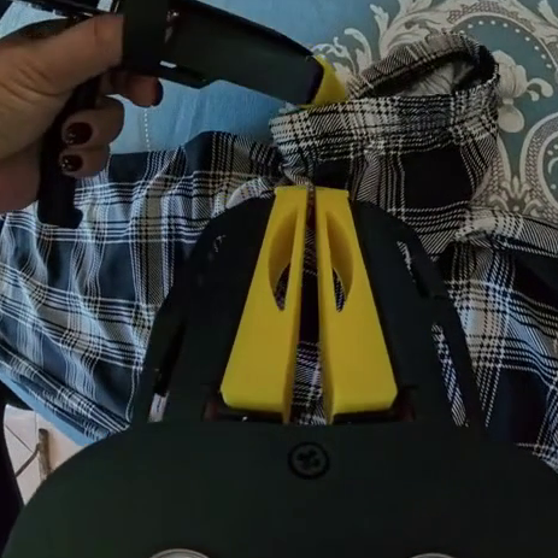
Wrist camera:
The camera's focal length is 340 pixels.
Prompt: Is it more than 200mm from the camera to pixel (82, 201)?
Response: Yes.

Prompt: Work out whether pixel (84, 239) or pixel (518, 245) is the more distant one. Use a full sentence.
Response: Between pixel (84, 239) and pixel (518, 245), the one lying at greater depth is pixel (84, 239).

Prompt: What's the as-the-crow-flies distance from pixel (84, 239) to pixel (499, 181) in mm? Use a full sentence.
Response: Measured in 3D, the distance from pixel (84, 239) to pixel (499, 181) is 337mm.

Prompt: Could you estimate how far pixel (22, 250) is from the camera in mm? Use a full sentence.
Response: Along the camera's viewing axis, pixel (22, 250) is 317mm out.

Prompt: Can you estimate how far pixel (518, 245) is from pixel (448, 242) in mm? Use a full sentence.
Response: The vector from pixel (448, 242) to pixel (518, 245) has a length of 43mm.

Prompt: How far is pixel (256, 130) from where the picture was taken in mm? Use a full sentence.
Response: Pixel (256, 130) lies at roughly 243mm from the camera.

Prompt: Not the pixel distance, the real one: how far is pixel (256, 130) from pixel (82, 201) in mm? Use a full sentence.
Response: The direct distance between pixel (256, 130) and pixel (82, 201) works out to 179mm.

